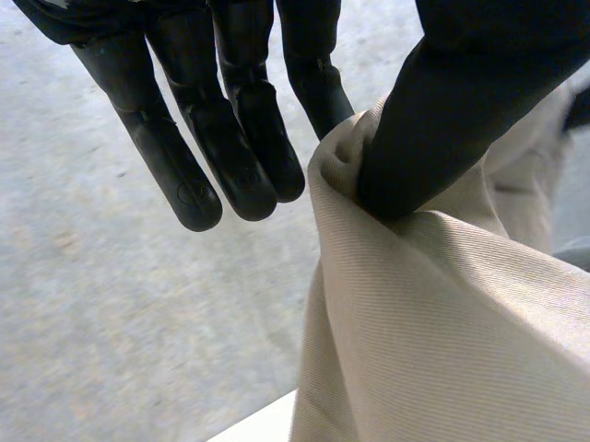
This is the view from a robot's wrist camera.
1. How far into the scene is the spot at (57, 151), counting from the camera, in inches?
23.1 in.
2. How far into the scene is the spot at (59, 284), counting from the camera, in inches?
22.5 in.
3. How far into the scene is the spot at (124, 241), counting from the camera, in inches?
24.1 in.
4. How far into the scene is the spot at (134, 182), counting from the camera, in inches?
24.7 in.
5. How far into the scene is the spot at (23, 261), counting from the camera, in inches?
21.8 in.
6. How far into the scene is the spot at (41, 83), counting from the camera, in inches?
23.1 in.
